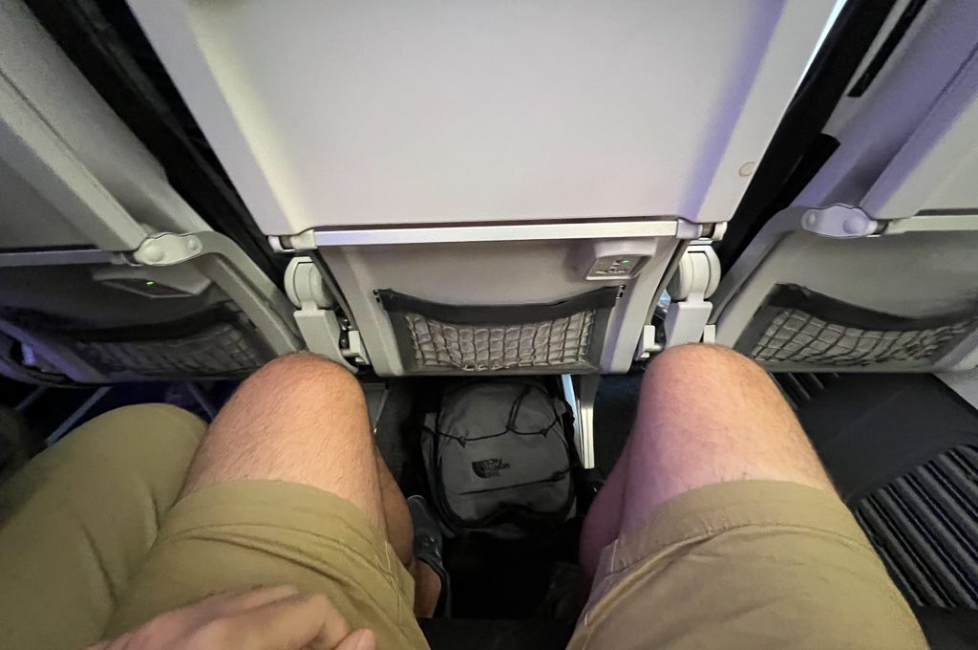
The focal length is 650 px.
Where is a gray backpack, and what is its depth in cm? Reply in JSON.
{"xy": [499, 459], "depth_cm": 121.8}
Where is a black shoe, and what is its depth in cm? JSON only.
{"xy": [431, 549], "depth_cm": 111.5}
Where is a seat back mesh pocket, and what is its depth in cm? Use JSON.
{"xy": [500, 334], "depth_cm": 97.9}
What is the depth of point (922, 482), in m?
1.079
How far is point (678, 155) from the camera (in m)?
0.689
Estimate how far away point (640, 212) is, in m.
0.755
